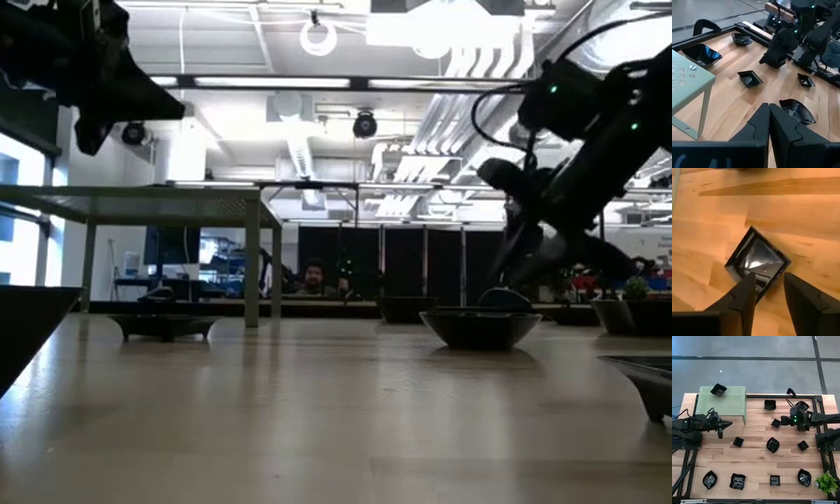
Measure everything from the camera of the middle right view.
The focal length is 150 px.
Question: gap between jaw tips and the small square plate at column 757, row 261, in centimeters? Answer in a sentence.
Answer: Measured at the fingertips, my distance to the small square plate at column 757, row 261 is 7.0cm.

